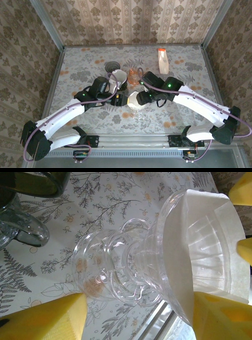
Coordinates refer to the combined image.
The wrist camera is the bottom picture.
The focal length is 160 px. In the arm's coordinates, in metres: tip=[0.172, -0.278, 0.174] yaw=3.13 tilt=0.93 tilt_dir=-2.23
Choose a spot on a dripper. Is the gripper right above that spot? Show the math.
Dripper: pixel (112, 265)
Where the gripper would land: (61, 289)
Offset right in the picture ≈ 0.077 m
Offset up in the picture ≈ 0.035 m
Picture right, in the arm's axes = (cos(yaw), sin(yaw)) = (cos(3.13), sin(3.13)) = (-1.000, 0.012)
Picture up, in the arm's axes = (-sin(yaw), cos(yaw)) = (-0.012, -1.000)
Move = offset right × picture right + offset up × picture up = 0.077 × (-1.000, 0.012) + 0.035 × (-0.012, -1.000) = (-0.077, -0.034) m
Goal = tip + move = (0.172, -0.278) + (-0.077, -0.034) = (0.095, -0.312) m
Distance to move = √((-0.077)² + (-0.034)²) = 0.084 m
Lined up (within 0.02 m)? 0.084 ≥ 0.02, so no
